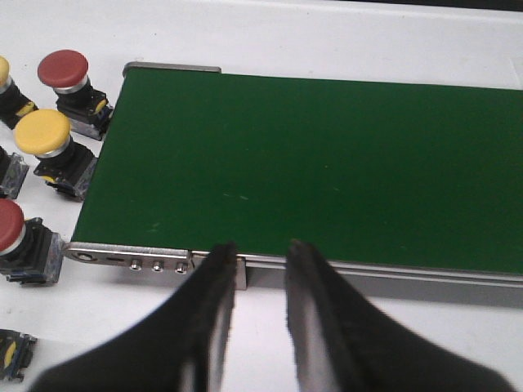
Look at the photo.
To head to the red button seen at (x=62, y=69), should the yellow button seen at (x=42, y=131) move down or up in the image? up
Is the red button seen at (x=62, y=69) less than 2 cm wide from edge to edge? No.
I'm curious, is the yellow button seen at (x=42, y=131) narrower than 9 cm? Yes.
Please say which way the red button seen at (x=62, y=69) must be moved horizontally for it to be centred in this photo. right
